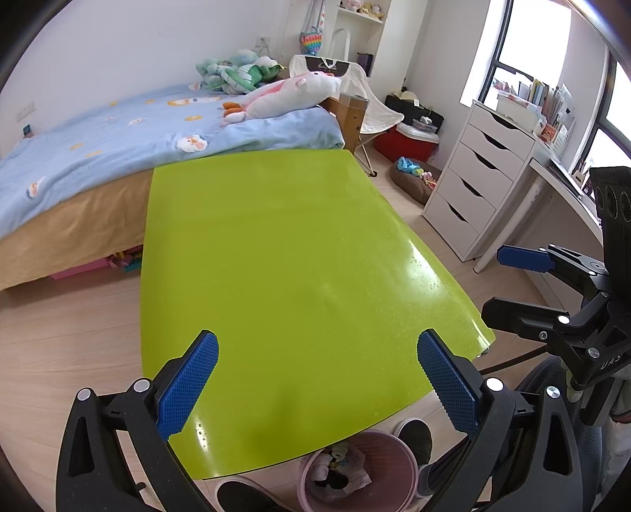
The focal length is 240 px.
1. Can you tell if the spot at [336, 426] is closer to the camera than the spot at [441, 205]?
Yep.
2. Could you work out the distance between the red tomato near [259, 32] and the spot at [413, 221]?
No red tomato visible.
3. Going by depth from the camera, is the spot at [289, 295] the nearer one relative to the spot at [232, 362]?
Nope.
